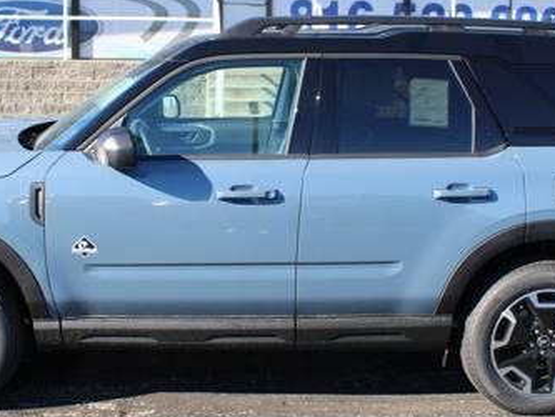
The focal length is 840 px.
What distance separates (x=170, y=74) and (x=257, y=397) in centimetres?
166

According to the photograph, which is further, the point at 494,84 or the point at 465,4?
the point at 465,4

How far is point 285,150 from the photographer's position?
12.7 feet

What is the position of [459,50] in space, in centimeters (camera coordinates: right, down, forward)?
(88, -76, 400)

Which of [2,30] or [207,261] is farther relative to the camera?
[2,30]

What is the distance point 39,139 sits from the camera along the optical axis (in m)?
4.13

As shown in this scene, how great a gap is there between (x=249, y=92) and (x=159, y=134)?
37.4 inches

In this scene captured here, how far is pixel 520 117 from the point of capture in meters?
3.96

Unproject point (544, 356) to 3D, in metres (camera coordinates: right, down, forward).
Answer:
(1.27, 0.70, 4.01)

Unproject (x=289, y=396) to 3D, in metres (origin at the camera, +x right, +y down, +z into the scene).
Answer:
(0.06, 0.94, 4.27)

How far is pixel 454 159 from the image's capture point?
389cm

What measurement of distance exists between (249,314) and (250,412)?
512 mm

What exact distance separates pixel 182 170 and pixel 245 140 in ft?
1.23

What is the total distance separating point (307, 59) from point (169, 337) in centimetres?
146

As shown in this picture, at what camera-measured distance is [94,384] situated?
439cm

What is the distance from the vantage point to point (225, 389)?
4338 millimetres

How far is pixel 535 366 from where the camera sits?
4.02m

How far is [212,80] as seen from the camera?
4.22 metres

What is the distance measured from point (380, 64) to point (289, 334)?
4.41 feet

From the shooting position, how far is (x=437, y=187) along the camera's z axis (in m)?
3.83
